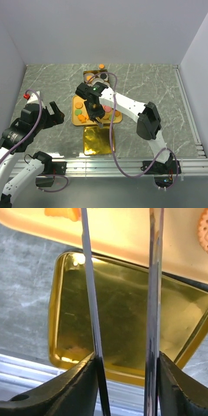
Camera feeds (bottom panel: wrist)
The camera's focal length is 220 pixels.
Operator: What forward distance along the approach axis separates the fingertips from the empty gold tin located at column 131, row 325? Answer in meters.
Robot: About 0.097 metres, forward only.
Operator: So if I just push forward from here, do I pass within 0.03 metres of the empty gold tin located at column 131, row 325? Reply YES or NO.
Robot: NO
